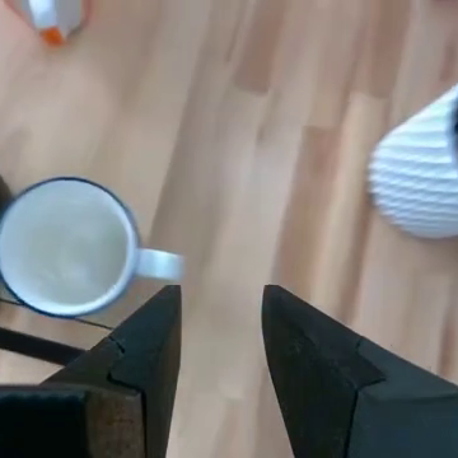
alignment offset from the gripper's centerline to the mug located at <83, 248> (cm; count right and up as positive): -8.7, -5.6
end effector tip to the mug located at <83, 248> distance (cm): 20.6
